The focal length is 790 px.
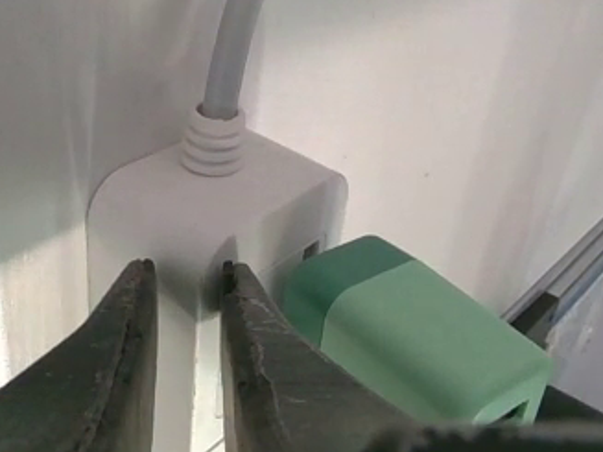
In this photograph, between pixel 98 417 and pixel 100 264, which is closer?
pixel 98 417

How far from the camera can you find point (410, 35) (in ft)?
0.781

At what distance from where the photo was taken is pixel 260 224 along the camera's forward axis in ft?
0.488

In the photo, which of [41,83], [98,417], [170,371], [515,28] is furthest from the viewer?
[515,28]

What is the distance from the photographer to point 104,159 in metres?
0.152

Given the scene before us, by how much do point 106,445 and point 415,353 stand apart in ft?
0.271

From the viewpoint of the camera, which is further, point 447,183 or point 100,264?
point 447,183

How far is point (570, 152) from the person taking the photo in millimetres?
453

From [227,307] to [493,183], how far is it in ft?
0.865

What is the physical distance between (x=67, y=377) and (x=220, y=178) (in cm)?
7.3

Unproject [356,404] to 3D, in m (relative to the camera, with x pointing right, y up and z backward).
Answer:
(0.005, -0.018, -0.084)

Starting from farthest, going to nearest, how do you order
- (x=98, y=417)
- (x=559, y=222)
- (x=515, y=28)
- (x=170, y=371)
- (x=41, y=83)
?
(x=559, y=222), (x=515, y=28), (x=170, y=371), (x=41, y=83), (x=98, y=417)

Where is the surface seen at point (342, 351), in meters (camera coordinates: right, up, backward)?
(0.007, -0.023, -0.150)

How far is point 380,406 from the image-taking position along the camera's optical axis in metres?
0.085

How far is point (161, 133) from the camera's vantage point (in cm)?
16.3

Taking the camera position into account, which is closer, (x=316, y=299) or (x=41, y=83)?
(x=41, y=83)

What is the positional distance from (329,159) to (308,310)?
0.082 metres

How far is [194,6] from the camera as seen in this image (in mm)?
156

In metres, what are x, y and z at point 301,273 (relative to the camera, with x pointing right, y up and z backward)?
(-0.001, -0.009, -0.159)

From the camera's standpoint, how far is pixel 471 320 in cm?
15.0

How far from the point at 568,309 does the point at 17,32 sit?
551mm

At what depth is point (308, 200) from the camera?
159 millimetres
